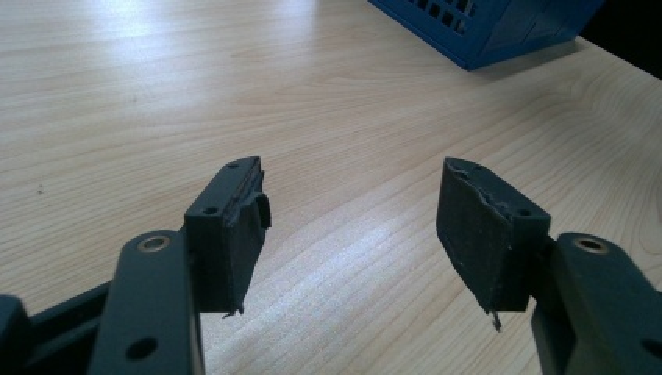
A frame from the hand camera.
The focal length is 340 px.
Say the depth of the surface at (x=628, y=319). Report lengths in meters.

Roughly 0.053 meters from the viewpoint.

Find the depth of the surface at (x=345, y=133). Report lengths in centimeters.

Depth: 23.7 centimeters.

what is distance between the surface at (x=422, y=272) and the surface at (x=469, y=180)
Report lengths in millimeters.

I'd say 100 millimeters.

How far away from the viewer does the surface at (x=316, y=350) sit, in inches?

Approximately 5.7 inches.

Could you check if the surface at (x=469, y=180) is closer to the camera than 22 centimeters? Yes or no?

yes

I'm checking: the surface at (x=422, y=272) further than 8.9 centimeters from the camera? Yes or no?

yes

